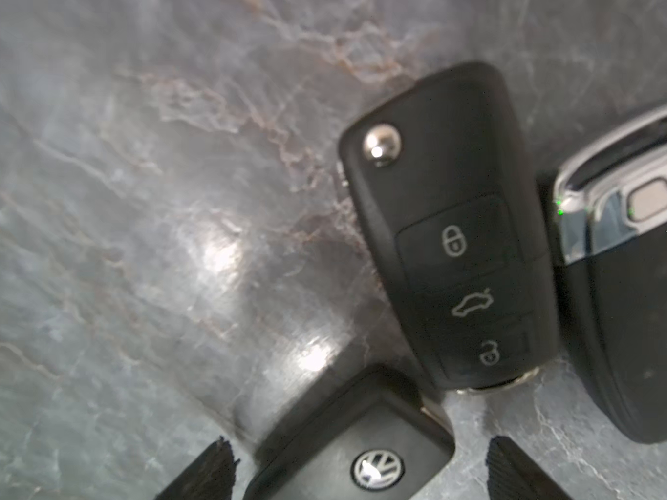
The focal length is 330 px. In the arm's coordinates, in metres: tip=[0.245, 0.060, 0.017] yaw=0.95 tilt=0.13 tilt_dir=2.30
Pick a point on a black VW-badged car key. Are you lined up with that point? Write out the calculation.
Black VW-badged car key: at (338, 468)
Going straight down, the gripper lands at: (360, 462)
Offset right in the image ≈ -0.006 m
Offset up in the image ≈ 0.010 m
Image right, in the arm's axes = (cos(yaw), sin(yaw)) = (cos(0.95), sin(0.95)) = (0.582, 0.813)
Image up, in the arm's axes = (-sin(yaw), cos(yaw)) = (-0.813, 0.582)
Move = offset right × image right + offset up × image up = -0.006 × (0.582, 0.813) + 0.010 × (-0.813, 0.582) = (-0.012, 0.001) m
New position = tip + move = (0.245, 0.060) + (-0.012, 0.001) = (0.233, 0.061) m
Length of the move = √((-0.012)² + 0.001²) = 0.012 m
Lined up (within 0.02 m)? 0.012 < 0.02, so yes
